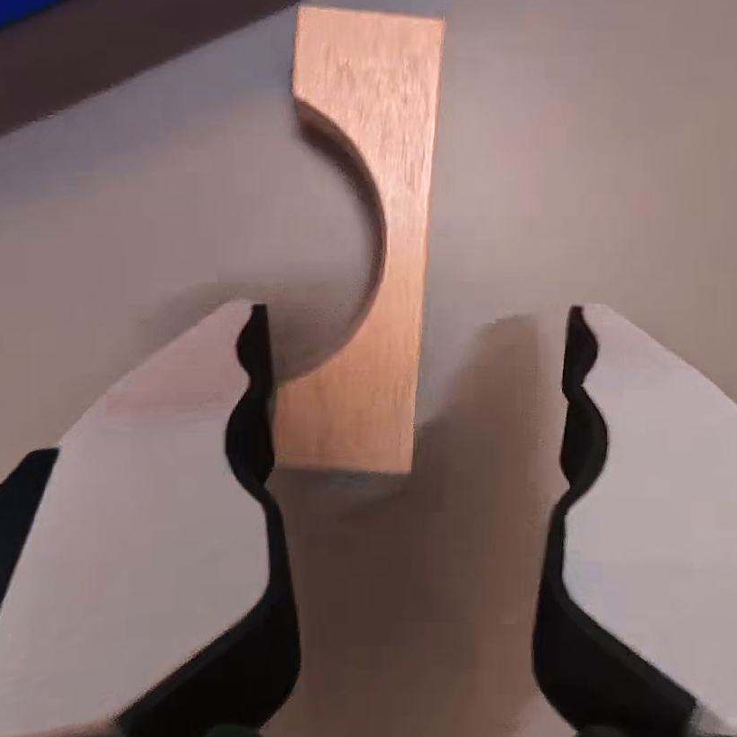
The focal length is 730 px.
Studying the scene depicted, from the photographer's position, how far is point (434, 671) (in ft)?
0.627

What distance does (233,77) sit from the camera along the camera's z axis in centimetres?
16.8

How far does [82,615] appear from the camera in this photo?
0.241 feet

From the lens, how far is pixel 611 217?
17.4cm

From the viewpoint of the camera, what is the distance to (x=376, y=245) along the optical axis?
0.174 m

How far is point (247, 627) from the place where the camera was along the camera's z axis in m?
0.071

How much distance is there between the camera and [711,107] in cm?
16.9
